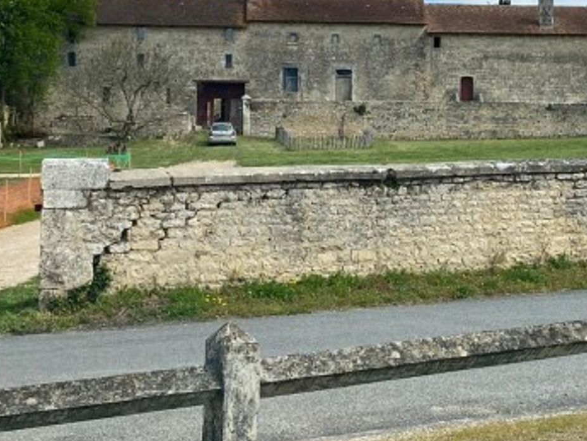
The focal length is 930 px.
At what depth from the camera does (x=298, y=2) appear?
195 feet

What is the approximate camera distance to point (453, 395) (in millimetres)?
6916

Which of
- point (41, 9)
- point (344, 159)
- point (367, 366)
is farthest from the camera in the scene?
point (41, 9)

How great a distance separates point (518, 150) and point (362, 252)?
2725 centimetres

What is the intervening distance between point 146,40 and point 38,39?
637 cm

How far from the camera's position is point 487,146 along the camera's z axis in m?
42.2

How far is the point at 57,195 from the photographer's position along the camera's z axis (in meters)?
11.7

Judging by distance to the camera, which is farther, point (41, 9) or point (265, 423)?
point (41, 9)

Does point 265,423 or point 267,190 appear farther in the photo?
point 267,190

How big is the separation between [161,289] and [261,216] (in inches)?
59.8

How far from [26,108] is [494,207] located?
170 ft

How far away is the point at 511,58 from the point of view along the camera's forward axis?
57549 millimetres

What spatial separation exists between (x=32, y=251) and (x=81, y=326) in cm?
705

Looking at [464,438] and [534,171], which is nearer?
[464,438]

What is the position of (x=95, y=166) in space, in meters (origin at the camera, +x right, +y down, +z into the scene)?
(-2.41, -0.68, 11.79)

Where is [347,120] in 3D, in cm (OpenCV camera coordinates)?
(299, -552, 5146)

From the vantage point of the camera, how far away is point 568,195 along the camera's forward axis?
1251 centimetres

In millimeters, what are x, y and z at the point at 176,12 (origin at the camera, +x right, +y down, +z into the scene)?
(-7347, -13042, 58804)

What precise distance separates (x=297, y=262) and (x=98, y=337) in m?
2.74

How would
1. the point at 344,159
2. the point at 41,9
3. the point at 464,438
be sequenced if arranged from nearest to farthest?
the point at 464,438
the point at 344,159
the point at 41,9

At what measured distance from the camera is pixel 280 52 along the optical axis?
58.7 meters

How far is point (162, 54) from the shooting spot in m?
58.6

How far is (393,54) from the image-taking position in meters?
58.1
